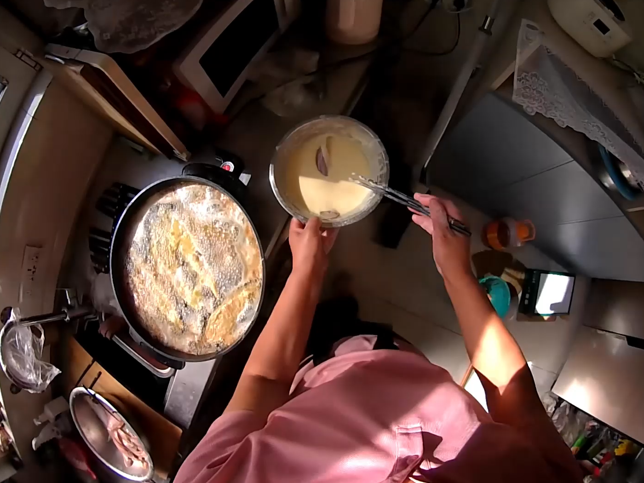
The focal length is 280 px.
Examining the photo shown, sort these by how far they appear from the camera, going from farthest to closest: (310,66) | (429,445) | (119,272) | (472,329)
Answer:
(310,66) > (119,272) > (472,329) > (429,445)

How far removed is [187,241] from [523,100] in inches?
35.28

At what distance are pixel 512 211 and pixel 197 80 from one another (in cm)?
152.8

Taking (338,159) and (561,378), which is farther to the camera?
(561,378)

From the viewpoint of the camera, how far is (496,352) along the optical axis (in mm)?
335

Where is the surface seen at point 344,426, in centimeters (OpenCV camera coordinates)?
(2.1, 18.8, 24.1)

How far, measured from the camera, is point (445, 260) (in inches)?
14.96

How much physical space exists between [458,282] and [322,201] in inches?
12.66

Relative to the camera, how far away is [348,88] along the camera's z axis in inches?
26.21

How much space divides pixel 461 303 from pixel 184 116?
654mm

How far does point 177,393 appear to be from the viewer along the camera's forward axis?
2.041ft

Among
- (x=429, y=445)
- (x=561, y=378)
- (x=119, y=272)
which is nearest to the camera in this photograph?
(x=429, y=445)

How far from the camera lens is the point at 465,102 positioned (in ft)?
2.312

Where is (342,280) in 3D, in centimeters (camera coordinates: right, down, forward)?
(10.9, 20.5, 149.8)

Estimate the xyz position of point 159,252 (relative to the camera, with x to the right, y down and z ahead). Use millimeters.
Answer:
(-360, 27, 551)

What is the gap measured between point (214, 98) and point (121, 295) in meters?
0.510

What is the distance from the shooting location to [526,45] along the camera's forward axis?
1.206 ft

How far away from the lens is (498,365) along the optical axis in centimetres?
32.9

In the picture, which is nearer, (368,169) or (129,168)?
(368,169)

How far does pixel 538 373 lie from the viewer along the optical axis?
1.379 meters

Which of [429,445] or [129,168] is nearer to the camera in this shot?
[429,445]

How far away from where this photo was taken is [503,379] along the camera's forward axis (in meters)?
0.317

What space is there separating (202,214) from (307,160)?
0.818ft
